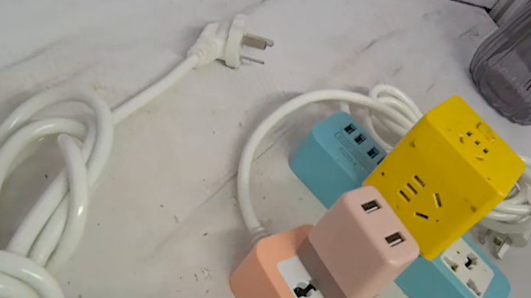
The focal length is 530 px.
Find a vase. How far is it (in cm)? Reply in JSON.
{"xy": [528, 64], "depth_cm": 54.9}
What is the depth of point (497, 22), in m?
0.752
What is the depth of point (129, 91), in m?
0.325
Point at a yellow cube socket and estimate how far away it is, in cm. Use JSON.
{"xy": [450, 172], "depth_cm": 29.5}
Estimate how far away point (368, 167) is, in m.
0.344
